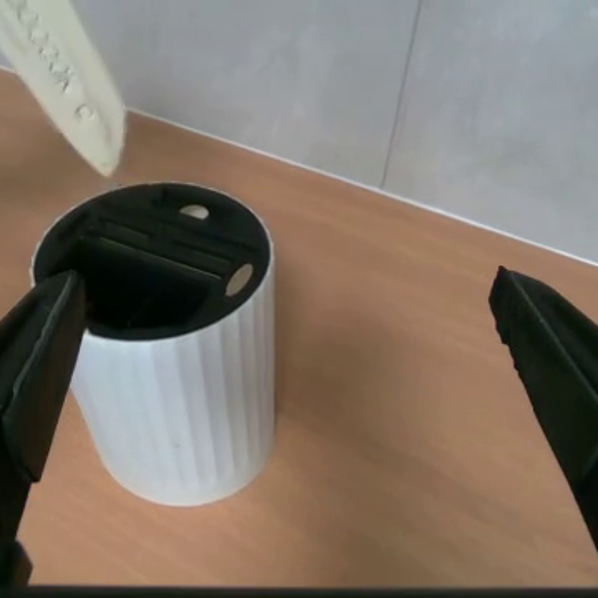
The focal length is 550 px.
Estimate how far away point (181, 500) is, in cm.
40.7
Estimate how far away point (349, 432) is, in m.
0.46
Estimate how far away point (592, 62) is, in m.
0.50
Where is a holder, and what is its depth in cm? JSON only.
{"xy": [175, 391], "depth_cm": 31.1}
